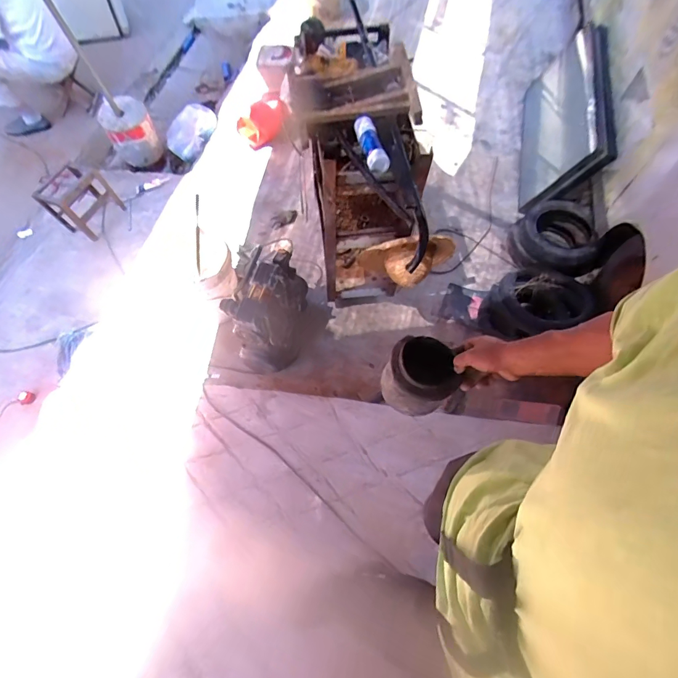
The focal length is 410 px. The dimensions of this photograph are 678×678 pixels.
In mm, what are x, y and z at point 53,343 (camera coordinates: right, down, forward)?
(-1490, 24, 2120)

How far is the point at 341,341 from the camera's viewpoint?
189.1 cm

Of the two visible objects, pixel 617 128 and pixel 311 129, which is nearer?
pixel 311 129

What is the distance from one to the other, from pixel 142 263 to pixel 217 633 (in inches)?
60.53

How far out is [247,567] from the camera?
1.407m

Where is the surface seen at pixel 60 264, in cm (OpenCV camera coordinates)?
(-156.5, -41.8, 228.2)

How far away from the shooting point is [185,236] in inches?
69.79

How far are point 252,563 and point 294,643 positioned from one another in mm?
276

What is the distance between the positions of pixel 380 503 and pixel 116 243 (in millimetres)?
1970

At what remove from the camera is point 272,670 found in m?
1.276

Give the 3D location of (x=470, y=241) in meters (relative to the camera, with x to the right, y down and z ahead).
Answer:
(0.719, -0.530, 2.217)

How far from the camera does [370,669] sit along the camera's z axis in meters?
1.221

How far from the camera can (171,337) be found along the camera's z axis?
77.96 inches

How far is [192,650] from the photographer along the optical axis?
4.309ft

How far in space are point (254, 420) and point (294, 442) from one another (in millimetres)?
187

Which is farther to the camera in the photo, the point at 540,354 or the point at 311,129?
the point at 311,129

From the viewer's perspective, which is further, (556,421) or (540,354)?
(556,421)

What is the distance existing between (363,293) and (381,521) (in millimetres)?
981

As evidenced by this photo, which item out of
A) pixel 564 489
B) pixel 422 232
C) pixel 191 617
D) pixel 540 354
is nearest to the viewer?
pixel 564 489

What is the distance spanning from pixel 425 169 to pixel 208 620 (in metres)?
1.651

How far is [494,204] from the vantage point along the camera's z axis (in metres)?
2.311

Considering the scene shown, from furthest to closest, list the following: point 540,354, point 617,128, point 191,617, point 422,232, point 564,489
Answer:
point 617,128 > point 191,617 > point 422,232 > point 540,354 > point 564,489

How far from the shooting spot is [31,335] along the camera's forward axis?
7.065 feet
